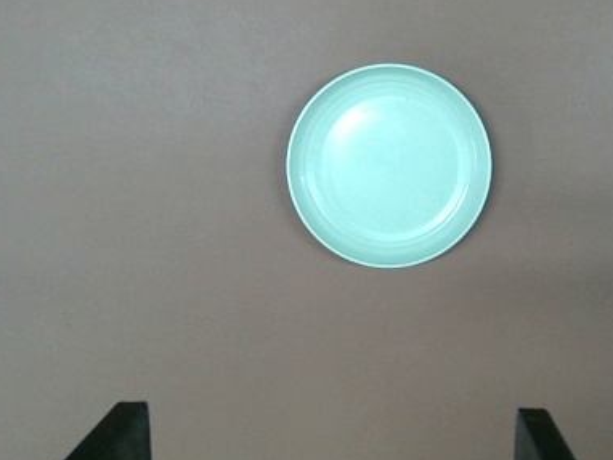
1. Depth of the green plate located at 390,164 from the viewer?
61.6 centimetres.
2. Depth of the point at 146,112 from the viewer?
65.0 centimetres.
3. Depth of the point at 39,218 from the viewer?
68.8 centimetres.
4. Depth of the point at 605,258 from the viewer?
60.7 centimetres.
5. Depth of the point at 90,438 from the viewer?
13.7 centimetres.
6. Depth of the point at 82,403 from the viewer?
71.9 centimetres.
